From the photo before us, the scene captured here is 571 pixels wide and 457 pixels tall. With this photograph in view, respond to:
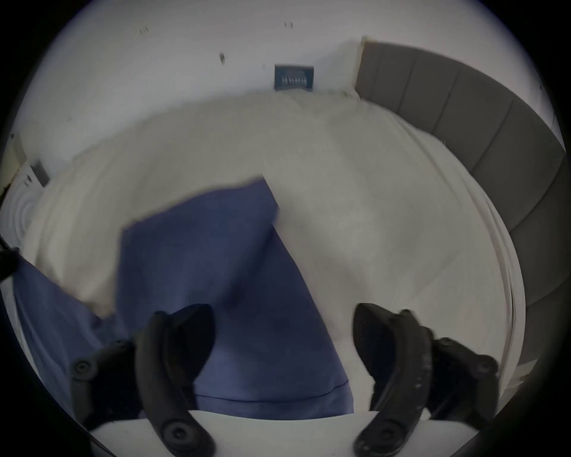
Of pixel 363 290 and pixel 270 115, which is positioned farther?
pixel 270 115

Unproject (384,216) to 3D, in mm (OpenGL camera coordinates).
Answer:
(98, 13, -150)

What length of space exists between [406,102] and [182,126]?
62.6 cm

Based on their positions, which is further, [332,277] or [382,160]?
[382,160]

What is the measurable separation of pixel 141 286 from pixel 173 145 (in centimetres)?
22.3

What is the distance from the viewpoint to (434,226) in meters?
0.146

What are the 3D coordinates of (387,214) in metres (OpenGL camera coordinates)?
(0.104, 0.015, -0.152)

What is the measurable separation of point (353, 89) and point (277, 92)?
455 mm

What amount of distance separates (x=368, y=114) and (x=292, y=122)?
0.681 feet

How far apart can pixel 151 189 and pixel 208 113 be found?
249 mm

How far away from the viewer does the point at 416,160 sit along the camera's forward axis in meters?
0.210

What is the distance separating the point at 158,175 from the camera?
176 millimetres

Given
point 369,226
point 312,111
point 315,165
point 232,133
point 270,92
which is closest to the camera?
point 369,226

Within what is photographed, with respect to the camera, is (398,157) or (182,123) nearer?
(398,157)

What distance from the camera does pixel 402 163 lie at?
0.201 m

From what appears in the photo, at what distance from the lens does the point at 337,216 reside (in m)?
0.148

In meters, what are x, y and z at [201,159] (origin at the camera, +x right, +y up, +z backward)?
(-0.109, 0.089, -0.189)

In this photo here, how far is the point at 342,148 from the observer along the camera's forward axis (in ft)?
0.685

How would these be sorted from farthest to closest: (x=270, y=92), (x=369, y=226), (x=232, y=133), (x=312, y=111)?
(x=270, y=92) > (x=312, y=111) > (x=232, y=133) > (x=369, y=226)

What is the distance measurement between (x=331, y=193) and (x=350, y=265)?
0.073 metres

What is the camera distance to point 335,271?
12.3cm

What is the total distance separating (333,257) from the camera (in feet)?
0.422

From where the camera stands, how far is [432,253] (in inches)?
5.12
